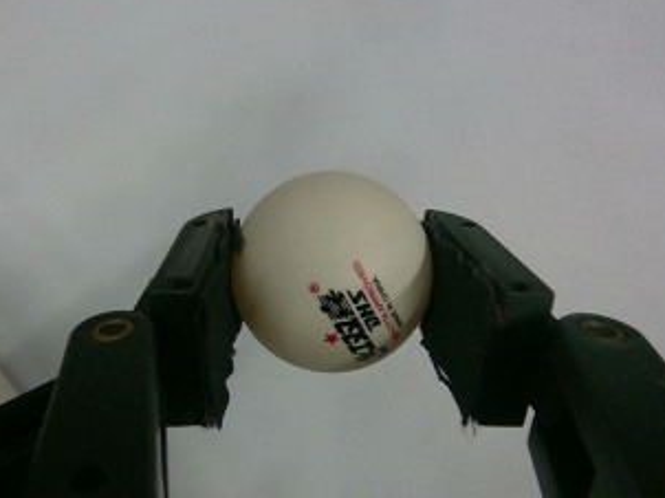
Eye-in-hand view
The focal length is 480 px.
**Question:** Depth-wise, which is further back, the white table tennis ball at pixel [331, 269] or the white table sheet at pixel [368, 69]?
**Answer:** The white table sheet

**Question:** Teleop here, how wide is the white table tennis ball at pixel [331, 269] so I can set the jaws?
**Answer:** 38 millimetres

